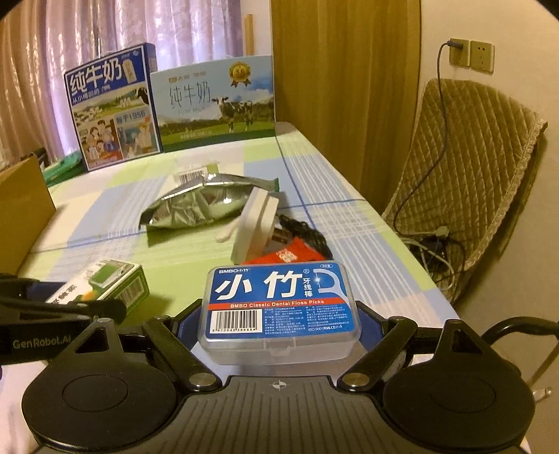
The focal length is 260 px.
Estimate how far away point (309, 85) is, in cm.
65.6
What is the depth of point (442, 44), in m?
0.52
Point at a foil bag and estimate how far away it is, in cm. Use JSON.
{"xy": [203, 204], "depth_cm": 30.9}
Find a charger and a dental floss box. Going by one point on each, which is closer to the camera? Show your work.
Charger: pixel (257, 224), depth ≈ 22.8 cm
Dental floss box: pixel (280, 307), depth ≈ 12.1 cm
Compare the depths: 12.1 < 22.8
Answer: dental floss box
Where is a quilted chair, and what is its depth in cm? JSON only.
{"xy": [472, 168], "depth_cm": 52.0}
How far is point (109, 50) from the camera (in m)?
0.95
